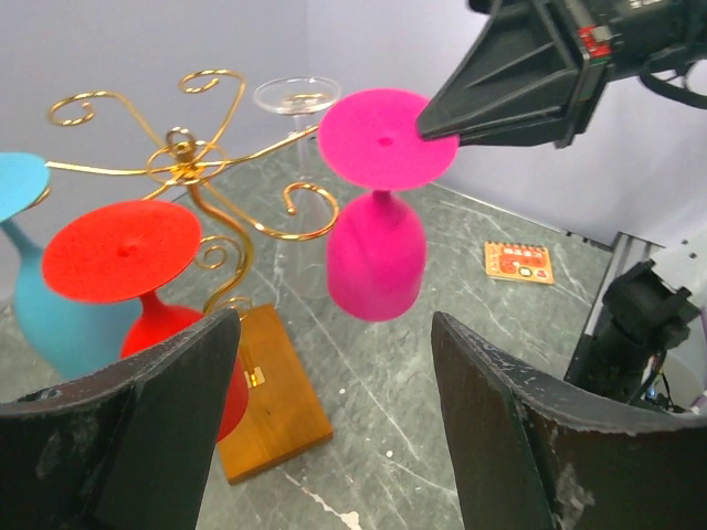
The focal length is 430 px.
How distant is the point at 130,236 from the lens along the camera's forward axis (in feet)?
0.738

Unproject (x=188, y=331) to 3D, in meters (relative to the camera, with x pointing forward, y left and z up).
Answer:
(0.119, 0.045, -0.018)

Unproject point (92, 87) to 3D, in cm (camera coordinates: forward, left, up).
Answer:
(62.3, 37.9, 26.2)

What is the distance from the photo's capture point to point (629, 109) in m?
0.653

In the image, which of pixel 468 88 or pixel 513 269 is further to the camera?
pixel 513 269

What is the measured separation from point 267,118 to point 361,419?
69.2 centimetres

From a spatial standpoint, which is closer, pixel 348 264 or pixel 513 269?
pixel 348 264

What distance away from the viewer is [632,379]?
0.533 meters

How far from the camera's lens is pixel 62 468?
6.2cm

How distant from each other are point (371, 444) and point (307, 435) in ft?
0.244

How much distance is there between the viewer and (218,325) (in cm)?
13.0

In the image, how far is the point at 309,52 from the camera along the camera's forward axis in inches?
36.78

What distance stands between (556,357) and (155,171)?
530 millimetres

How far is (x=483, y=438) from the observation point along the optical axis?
98 mm

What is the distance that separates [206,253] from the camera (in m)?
0.668

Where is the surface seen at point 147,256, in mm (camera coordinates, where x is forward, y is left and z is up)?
(214, 102, 6)

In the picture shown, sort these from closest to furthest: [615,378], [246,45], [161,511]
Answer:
[161,511] < [615,378] < [246,45]

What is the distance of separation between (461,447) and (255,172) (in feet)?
2.766

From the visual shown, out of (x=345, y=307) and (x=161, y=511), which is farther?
(x=345, y=307)

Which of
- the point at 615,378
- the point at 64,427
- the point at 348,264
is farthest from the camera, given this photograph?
the point at 615,378

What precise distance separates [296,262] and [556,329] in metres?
0.401

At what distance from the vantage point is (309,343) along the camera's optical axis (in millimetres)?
586

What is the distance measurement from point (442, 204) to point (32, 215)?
26.57 inches
